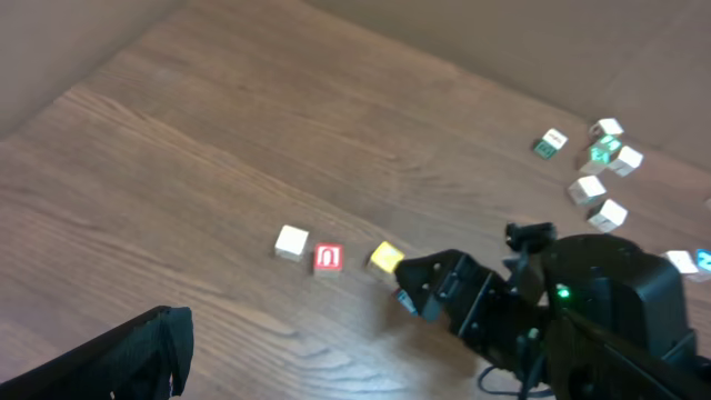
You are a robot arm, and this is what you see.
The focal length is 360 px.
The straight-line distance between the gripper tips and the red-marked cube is thirteen inches.
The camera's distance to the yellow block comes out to seventeen inches.
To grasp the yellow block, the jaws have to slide right.
